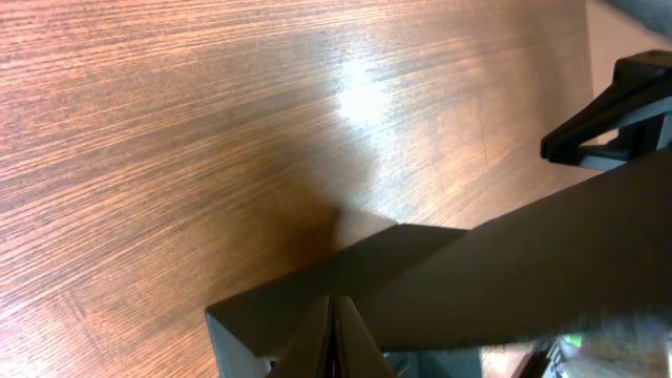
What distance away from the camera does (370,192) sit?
318mm

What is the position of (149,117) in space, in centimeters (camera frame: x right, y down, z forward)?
(-11.2, -4.4, 20.3)

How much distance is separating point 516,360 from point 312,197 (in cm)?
46.3

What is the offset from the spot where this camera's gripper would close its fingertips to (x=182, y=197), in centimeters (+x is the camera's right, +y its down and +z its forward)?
(-9.7, -2.9, 12.1)

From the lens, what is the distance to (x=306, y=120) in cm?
27.2

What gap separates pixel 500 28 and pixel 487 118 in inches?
5.05

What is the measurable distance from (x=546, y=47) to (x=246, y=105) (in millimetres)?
548

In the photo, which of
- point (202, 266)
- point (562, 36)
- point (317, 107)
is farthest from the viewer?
point (562, 36)

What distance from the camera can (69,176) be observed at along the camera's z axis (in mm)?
180

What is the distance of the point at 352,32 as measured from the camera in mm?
299

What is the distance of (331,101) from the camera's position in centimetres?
28.7

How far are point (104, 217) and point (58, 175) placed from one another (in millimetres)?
31

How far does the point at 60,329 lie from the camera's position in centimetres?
18.0

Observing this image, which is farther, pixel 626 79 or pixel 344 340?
pixel 626 79

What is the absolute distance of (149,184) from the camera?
0.670 feet

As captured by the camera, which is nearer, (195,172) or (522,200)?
(195,172)

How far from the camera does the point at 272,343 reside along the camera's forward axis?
15.9 cm

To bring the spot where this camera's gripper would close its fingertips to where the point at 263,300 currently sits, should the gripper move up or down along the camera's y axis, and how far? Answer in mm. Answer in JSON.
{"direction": "down", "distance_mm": 38}

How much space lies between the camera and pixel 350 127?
301 millimetres

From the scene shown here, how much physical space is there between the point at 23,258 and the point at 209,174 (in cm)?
10.3

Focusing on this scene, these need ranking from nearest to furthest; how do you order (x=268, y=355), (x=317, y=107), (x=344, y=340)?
(x=344, y=340) < (x=268, y=355) < (x=317, y=107)

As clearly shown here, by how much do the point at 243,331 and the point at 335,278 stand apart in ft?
0.224

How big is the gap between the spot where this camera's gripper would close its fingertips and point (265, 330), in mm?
98

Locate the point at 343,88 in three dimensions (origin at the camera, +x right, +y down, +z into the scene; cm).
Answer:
(0.6, -8.8, 29.5)

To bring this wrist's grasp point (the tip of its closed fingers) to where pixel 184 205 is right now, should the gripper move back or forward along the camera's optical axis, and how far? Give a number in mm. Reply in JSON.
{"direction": "forward", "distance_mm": 122}

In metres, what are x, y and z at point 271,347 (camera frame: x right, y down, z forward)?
(-0.030, 0.073, 0.157)

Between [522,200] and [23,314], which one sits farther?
[522,200]
